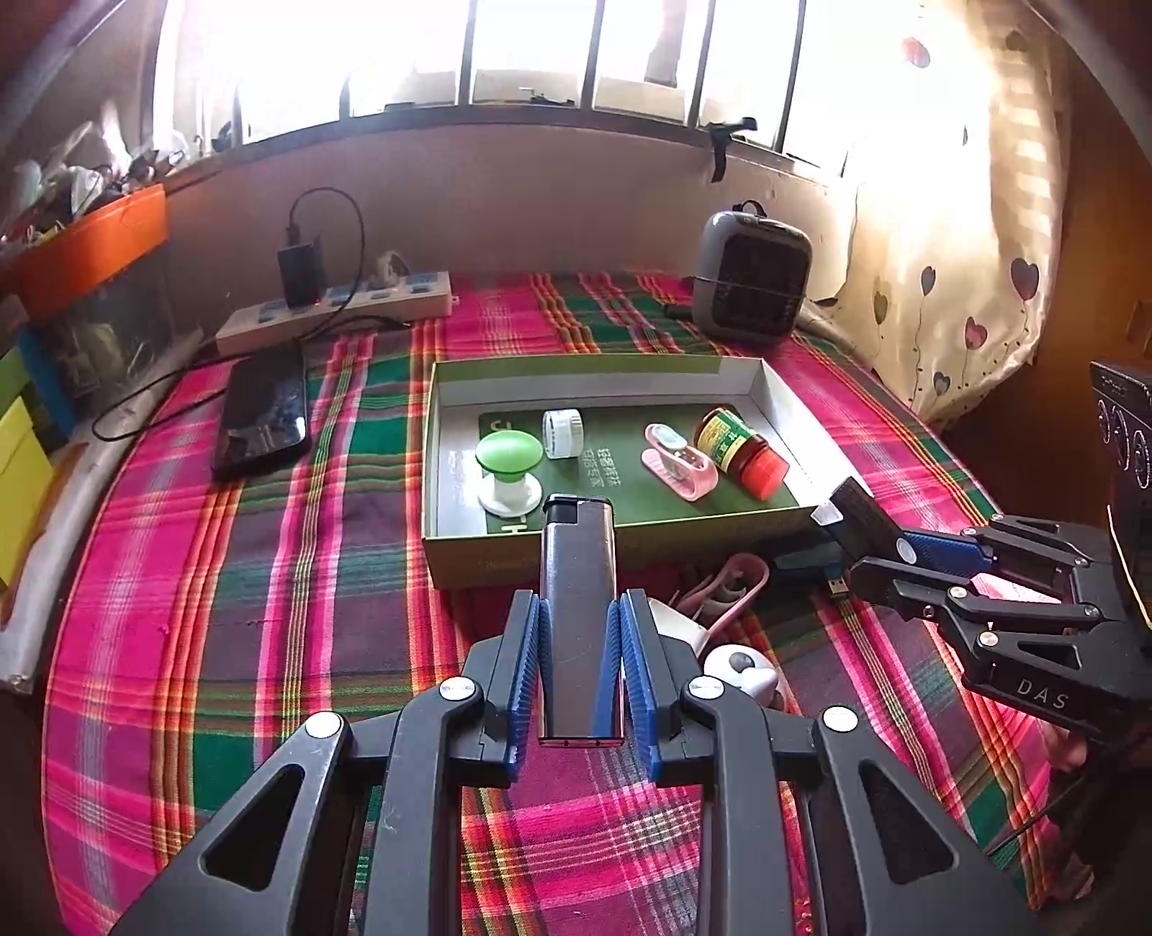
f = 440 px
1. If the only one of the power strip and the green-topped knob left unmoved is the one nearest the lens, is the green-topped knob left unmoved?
yes
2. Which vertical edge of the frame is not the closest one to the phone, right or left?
right
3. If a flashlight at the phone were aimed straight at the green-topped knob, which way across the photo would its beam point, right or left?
right
